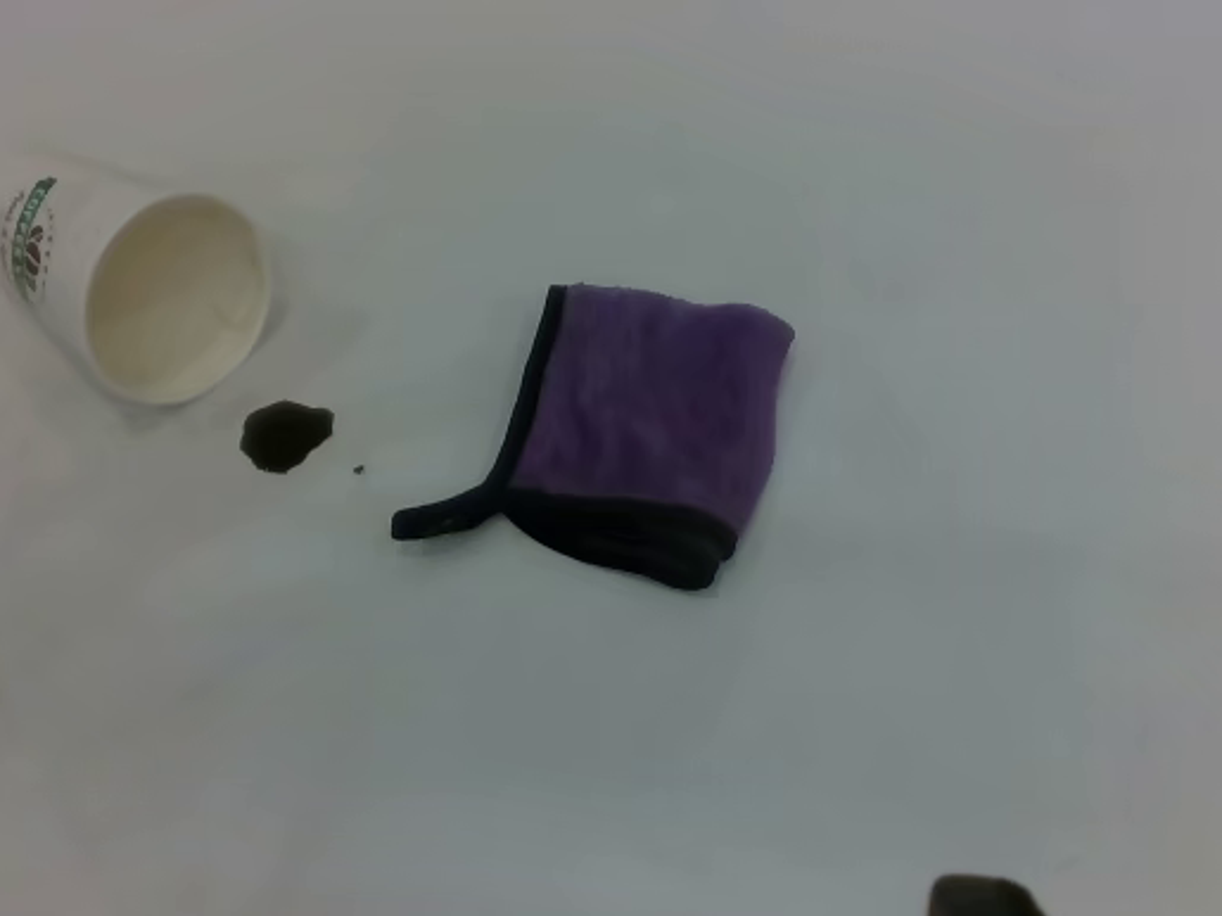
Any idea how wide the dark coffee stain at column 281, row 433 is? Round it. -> Around 3 cm
